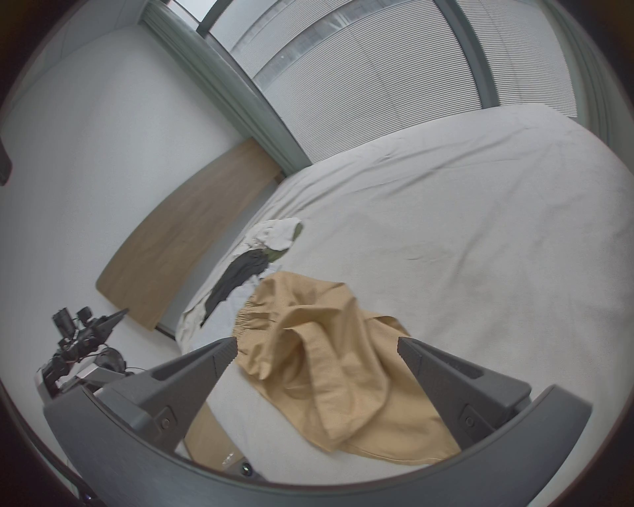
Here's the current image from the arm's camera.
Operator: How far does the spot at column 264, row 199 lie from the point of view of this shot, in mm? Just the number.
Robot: 1359
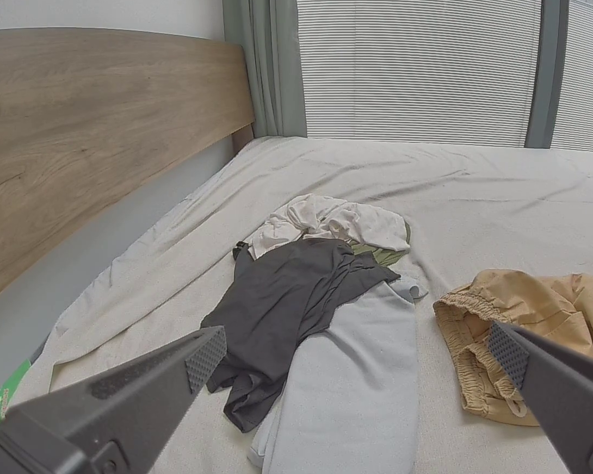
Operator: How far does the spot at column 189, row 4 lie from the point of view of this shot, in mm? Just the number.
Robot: 836
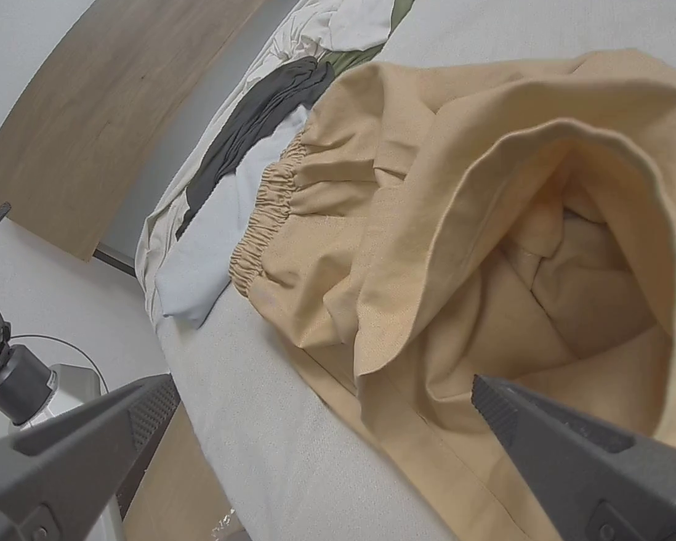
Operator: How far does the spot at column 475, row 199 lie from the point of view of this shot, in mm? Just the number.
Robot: 103
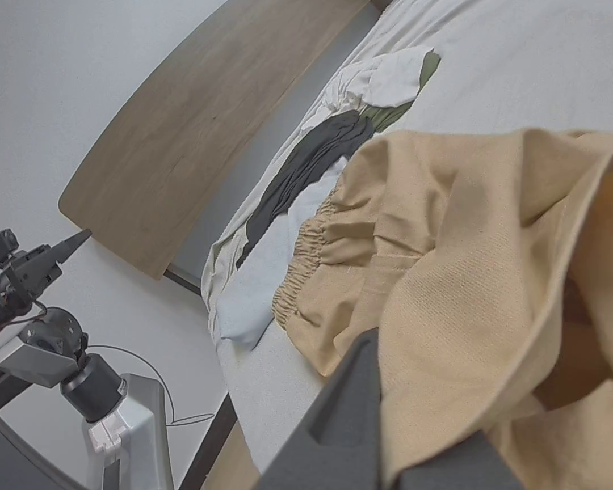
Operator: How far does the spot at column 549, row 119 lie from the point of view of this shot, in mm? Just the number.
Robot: 174
